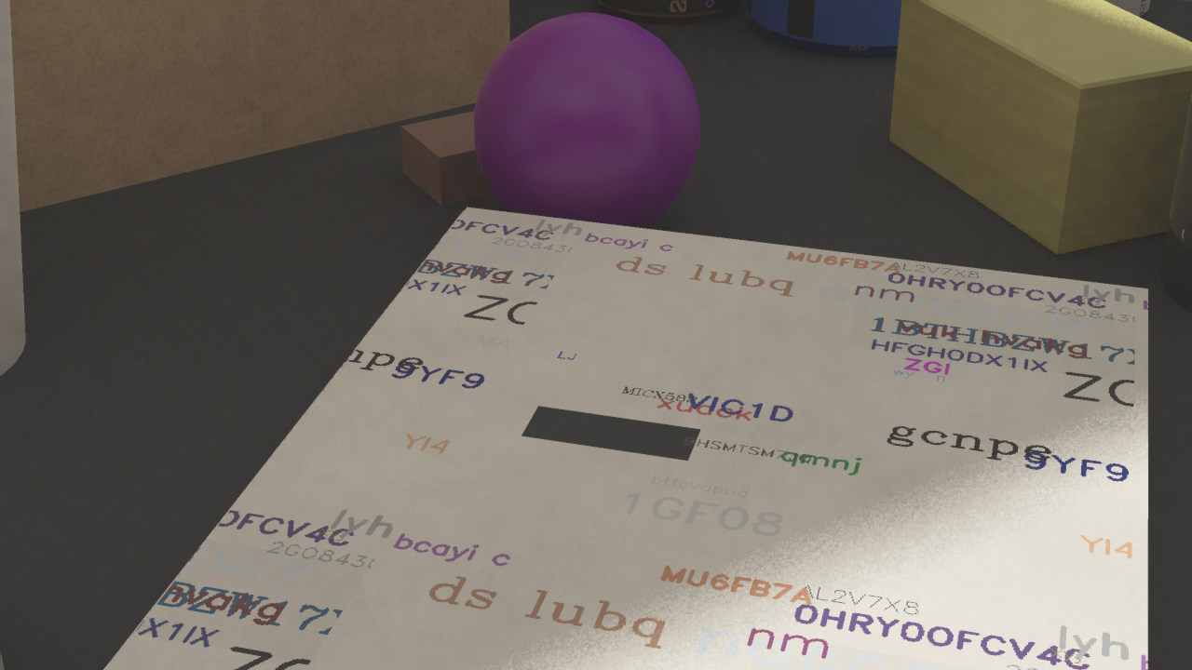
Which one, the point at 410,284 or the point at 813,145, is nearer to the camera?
the point at 410,284

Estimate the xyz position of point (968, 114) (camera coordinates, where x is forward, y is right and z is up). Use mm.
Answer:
(478, 99, 58)

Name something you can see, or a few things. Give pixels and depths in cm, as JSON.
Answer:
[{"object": "ball", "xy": [587, 122], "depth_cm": 42.5}]

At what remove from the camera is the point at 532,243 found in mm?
414

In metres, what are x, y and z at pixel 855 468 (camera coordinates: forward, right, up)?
(0.332, 0.048, -0.025)

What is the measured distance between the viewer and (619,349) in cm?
37.1

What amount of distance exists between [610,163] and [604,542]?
0.139 m

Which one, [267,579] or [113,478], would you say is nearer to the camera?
[267,579]

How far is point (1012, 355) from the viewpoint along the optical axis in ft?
1.213

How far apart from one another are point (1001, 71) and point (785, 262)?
97mm

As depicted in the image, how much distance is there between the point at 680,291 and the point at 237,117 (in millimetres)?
166

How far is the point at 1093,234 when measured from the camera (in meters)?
0.456

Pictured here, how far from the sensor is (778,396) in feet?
1.164

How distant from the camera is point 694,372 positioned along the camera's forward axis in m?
0.363

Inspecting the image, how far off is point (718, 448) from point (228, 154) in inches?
8.62

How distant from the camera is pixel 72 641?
320 mm

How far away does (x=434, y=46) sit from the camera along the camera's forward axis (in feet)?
1.729

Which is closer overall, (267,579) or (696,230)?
(267,579)
